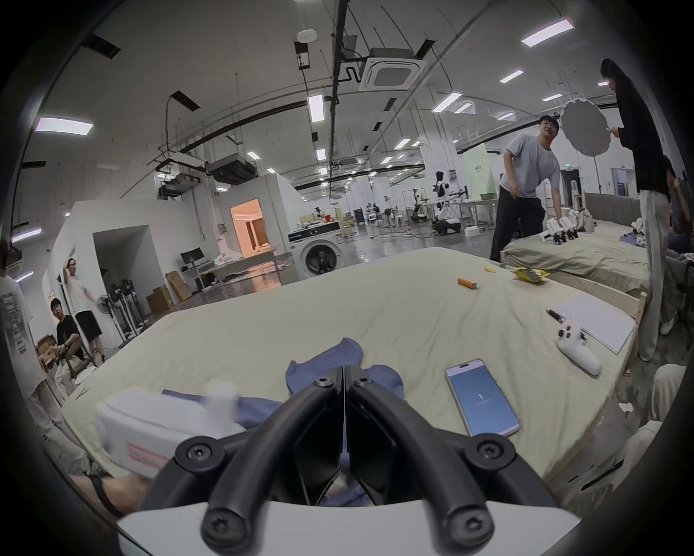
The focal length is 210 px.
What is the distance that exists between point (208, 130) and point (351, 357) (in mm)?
8026

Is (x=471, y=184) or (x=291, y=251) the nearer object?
(x=291, y=251)

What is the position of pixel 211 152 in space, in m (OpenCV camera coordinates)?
(-4.818, -4.488, 5.363)

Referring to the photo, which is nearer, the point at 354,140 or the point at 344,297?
the point at 344,297

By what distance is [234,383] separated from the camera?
0.402m

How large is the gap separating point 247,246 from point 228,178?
8.586ft

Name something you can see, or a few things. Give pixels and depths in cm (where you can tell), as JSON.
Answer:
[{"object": "white controller", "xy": [579, 346]}, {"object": "phone", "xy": [482, 399], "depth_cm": 22.4}, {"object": "shirt", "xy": [338, 353], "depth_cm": 44.0}]

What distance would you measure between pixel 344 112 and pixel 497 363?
30.438 ft

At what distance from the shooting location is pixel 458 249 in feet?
10.714

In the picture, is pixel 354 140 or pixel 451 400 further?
pixel 354 140

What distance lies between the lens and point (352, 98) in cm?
564.0

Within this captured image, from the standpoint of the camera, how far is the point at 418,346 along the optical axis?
1.329 feet

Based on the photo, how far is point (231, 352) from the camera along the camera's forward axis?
0.545 meters

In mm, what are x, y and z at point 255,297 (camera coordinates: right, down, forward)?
(-518, 106, 1076)

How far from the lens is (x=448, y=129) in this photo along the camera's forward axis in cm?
558.8

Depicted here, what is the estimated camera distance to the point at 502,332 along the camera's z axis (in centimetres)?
34.7

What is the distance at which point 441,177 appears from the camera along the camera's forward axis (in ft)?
14.154

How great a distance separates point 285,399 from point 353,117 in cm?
995.9
